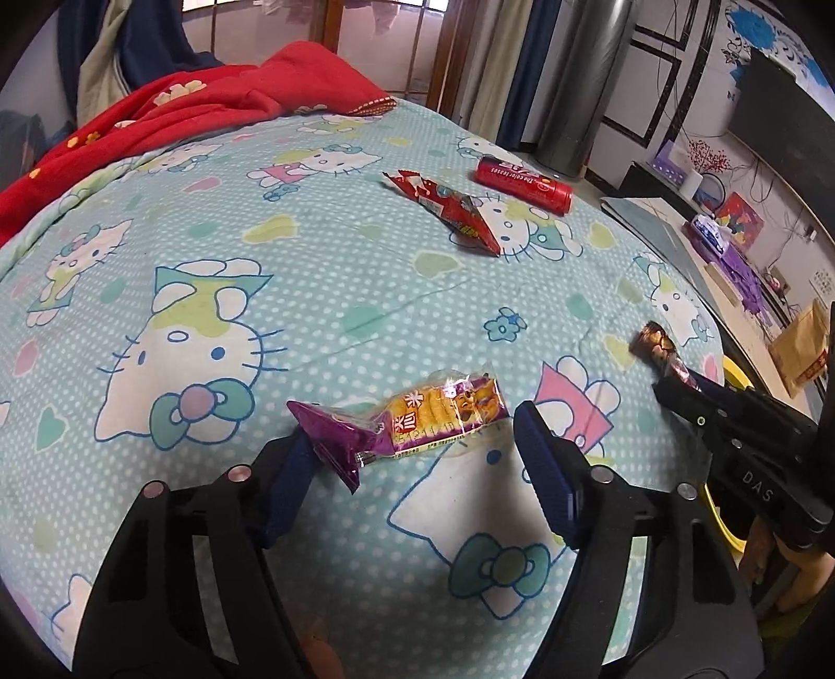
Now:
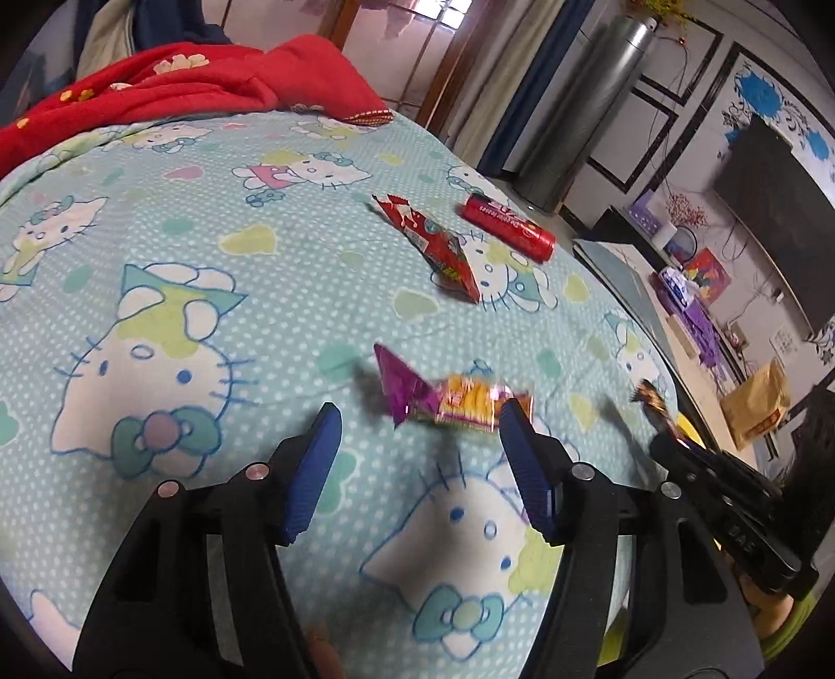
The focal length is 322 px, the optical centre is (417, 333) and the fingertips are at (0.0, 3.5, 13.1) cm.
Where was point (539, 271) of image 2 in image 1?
[561, 223]
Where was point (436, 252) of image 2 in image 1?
[451, 214]
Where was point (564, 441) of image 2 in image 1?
[602, 380]
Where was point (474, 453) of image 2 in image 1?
[507, 395]
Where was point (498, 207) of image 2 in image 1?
[509, 167]
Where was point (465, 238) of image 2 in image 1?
[481, 200]
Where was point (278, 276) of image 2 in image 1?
[300, 254]
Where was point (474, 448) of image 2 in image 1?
[506, 390]
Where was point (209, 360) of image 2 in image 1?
[240, 336]
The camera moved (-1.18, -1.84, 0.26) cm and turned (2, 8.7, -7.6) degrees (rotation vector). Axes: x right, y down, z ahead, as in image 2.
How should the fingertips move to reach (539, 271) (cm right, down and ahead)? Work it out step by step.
Match in image 1: (561, 223)
Lens distortion: too large to triangulate
Depth by eye ≈ 28.4 cm
Right of the camera ≈ 11.5 cm
Down from the camera ≈ -5.7 cm
From the fingertips = (right, down, depth) − fingertips = (11.5, -5.7, 28.4) − (0.0, 3.5, 13.1) = (11.5, -9.2, 15.3) cm
Is that point where the fingertips would close? no
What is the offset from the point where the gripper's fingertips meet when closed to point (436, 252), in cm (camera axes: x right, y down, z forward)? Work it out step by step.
Match in image 1: (451, 214)
Lens distortion: too large to triangulate
Depth by eye ≈ 21.4 cm
Right of the camera = (x − centre x) × depth / focal length = (436 − 417) × 21.4 / 322 = 1.3 cm
Down from the camera = (y − centre y) × depth / focal length = (252 − 333) × 21.4 / 322 = -5.4 cm
From the fingertips = (right, down, depth) − fingertips = (1.3, -5.4, 21.4) − (0.0, 3.5, 13.1) = (1.3, -8.9, 8.3) cm
Is that point where the fingertips would close? no
